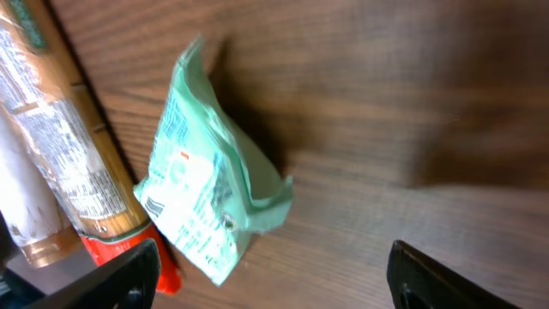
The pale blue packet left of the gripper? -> Yes
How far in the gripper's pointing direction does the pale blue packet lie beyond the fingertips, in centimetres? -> 2.9 centimeters
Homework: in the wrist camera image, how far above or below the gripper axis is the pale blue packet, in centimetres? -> Up: 0.4 centimeters
